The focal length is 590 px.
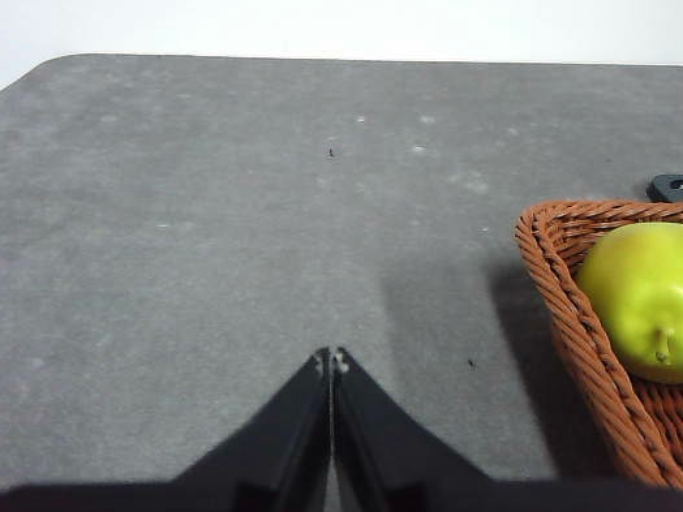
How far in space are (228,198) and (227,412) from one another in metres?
0.200

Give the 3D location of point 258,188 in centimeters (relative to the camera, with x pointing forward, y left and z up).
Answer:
(44.6, 6.3, 5.1)

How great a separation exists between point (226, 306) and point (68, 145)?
267mm

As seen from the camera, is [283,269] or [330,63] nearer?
[283,269]

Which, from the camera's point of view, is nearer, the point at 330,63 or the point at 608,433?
the point at 608,433

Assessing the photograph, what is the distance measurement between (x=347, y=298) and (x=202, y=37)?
19.35 inches

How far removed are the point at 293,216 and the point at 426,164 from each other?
13.8 centimetres

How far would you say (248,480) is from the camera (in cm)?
7.8

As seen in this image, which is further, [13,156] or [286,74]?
[286,74]

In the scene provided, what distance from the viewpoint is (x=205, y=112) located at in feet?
1.873

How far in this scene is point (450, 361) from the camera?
30.2 centimetres

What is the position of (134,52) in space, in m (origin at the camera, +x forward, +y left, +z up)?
(0.714, 0.250, 0.247)

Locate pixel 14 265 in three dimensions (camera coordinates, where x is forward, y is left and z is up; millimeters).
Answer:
(357, 198, -6)

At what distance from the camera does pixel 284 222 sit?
0.408 metres

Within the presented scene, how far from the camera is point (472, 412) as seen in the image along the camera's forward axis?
0.900 ft

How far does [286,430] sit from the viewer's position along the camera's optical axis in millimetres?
93

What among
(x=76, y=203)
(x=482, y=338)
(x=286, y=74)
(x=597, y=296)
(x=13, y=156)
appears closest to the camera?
(x=597, y=296)

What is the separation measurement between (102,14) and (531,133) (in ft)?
1.648

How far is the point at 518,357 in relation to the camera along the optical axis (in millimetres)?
306

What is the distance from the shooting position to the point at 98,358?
0.294 metres

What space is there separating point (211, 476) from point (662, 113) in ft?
2.120

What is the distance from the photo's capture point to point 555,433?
0.875 ft

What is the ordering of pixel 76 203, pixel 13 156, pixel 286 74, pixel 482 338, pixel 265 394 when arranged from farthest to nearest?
pixel 286 74 > pixel 13 156 > pixel 76 203 > pixel 482 338 > pixel 265 394
